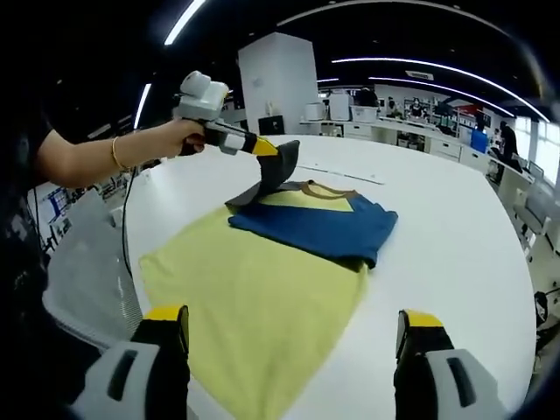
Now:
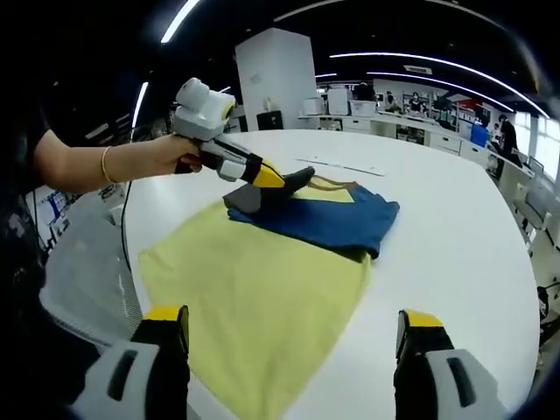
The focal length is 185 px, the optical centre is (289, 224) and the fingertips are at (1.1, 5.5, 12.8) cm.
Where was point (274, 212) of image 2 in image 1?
[274, 219]
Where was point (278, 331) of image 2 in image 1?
[277, 336]
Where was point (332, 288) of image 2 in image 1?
[329, 296]
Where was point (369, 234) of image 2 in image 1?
[367, 244]
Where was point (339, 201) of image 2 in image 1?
[339, 210]
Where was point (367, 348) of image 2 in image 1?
[363, 354]
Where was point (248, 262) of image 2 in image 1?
[248, 269]
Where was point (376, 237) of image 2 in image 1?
[374, 247]
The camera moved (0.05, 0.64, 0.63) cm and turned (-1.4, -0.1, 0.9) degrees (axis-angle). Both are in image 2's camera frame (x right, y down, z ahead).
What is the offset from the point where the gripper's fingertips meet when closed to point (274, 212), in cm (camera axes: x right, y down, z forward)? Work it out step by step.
In image 1: (274, 219)
Lens distortion: small
Corrected for the turn = (274, 219) rotated by (1.4, 0.1, -0.9) degrees = (274, 215)
Shift in y = 215 - 212 = 3 px, too small to triangulate
Estimated depth ≈ 34.0 cm
Right of the camera = (x - centre x) * depth / focal length = (274 - 289) * 34.0 / 185 = -2.8 cm
Down from the camera = (y - centre y) * depth / focal length = (212 - 224) * 34.0 / 185 = -2.2 cm
Offset = (right, down, depth) - fingertips = (-2.8, -2.2, 34.0) - (1.1, 5.5, 12.8) = (-3.9, -7.7, 21.2) cm
Would closing now pinch that exact spot? no
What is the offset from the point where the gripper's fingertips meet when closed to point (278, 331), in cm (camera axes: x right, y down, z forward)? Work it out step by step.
In image 1: (277, 336)
Lens distortion: too large to triangulate
Estimated depth ≈ 16.7 cm
Right of the camera ≈ -1.1 cm
Down from the camera ≈ 11.0 cm
Offset = (right, down, depth) - fingertips = (-1.1, 11.0, 16.7) - (1.1, 5.5, 12.8) = (-2.2, 5.5, 3.9) cm
Would closing now pinch that exact spot? no
